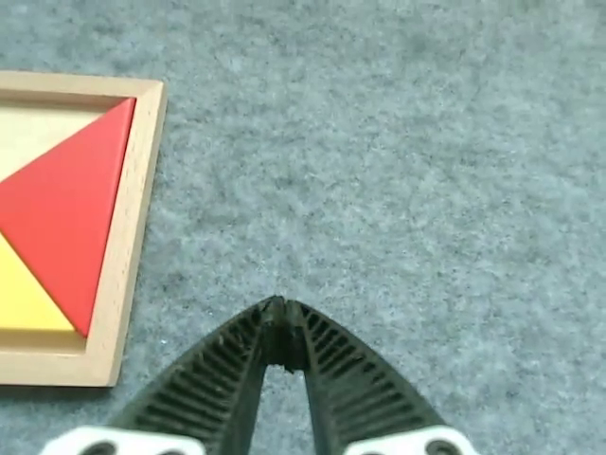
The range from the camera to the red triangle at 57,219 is 15.5 centimeters.
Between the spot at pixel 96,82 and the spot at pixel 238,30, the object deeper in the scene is the spot at pixel 238,30.
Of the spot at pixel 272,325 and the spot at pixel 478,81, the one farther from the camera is the spot at pixel 478,81.
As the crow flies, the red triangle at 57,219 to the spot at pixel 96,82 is 6.1 centimeters.
